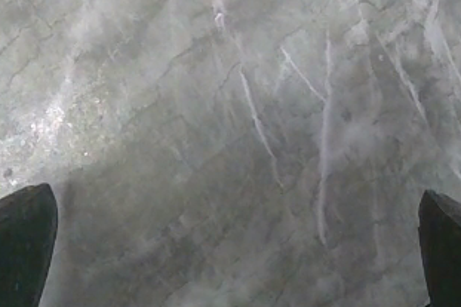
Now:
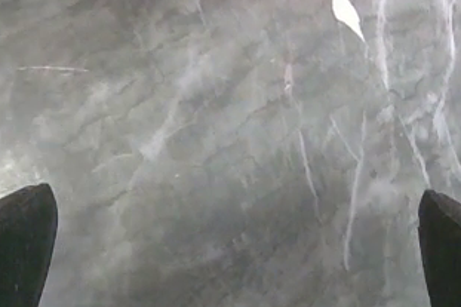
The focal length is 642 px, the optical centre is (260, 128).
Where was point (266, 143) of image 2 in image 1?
[197, 95]
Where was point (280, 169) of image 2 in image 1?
[221, 127]
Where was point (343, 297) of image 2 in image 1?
[322, 278]
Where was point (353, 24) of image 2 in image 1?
out of view
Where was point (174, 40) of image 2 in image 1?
out of view
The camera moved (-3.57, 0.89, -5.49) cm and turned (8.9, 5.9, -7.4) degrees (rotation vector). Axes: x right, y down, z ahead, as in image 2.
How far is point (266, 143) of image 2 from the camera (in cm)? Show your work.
In image 1: (197, 95)
Lens distortion: small
Without the rotation = (197, 95) rotated by (-8.9, -5.9, 7.4) degrees = (127, 183)
Disparity in x = 127 - 266 = -139 px
Pixels from centre = 127 - 260 = -133 px
Depth = (focal length * move right - pixels from centre * move ahead) / disparity = (642 * (-3.57) - (-133) * (-5.49)) / (-139) = (-2291.94 - 730.17) / (-139) = -3022.11 / (-139) = 21.7 cm
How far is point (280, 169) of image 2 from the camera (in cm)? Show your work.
In image 1: (221, 127)
Lens distortion: small
Without the rotation = (221, 127) rotated by (-8.9, -5.9, 7.4) degrees = (147, 218)
Disparity in x = 147 - 280 = -133 px
Pixels from centre = 147 - 260 = -113 px
Depth = (focal length * move right - pixels from centre * move ahead) / disparity = (642 * (-3.57) - (-113) * (-5.49)) / (-133) = (-2291.94 - 620.37) / (-133) = -2912.31 / (-133) = 21.9 cm
